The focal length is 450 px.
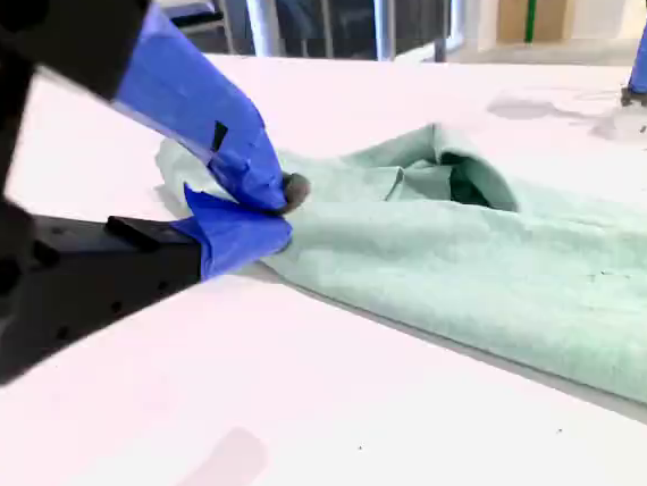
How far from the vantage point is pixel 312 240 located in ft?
0.640

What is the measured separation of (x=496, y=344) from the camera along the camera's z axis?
14.7cm

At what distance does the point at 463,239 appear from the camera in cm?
17.8

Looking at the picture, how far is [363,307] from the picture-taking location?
174 millimetres
